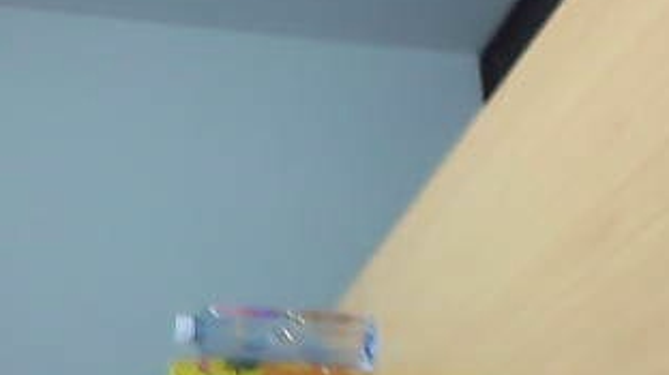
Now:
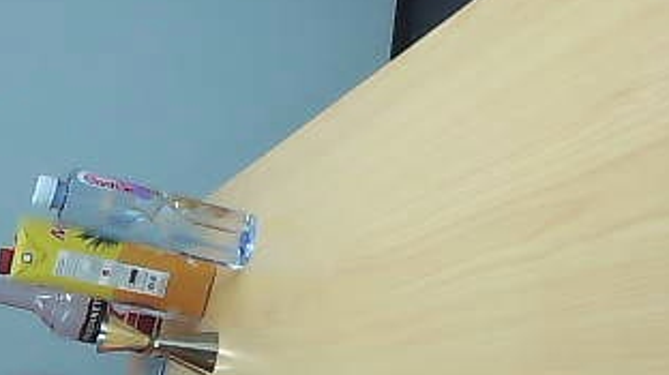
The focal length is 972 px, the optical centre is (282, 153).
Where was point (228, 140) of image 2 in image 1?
[349, 269]
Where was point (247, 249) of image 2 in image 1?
[372, 348]
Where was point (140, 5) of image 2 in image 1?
[243, 162]
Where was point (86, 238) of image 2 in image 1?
[229, 367]
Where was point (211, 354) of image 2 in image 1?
out of view
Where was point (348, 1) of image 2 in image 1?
[434, 116]
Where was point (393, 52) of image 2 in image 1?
hidden
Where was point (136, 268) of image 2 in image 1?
out of view
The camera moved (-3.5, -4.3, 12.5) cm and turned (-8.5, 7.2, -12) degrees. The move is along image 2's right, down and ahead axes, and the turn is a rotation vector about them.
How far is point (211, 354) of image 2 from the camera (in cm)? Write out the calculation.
Same point in image 1: out of view, so can't triangulate
Depth by eye: about 106.2 cm
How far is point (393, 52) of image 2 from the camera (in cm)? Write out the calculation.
Same point in image 1: hidden, so can't triangulate
Depth by eye: about 259.7 cm
